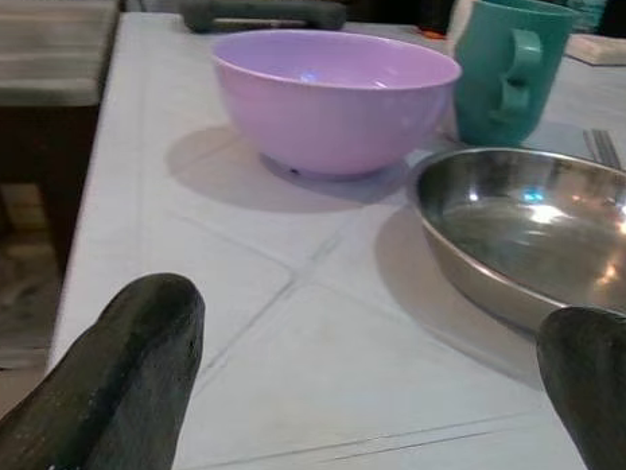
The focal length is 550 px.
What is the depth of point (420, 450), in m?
0.168
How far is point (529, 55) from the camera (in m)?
0.318
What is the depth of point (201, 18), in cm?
61.6
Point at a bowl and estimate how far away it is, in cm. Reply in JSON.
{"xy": [330, 105], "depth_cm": 26.1}
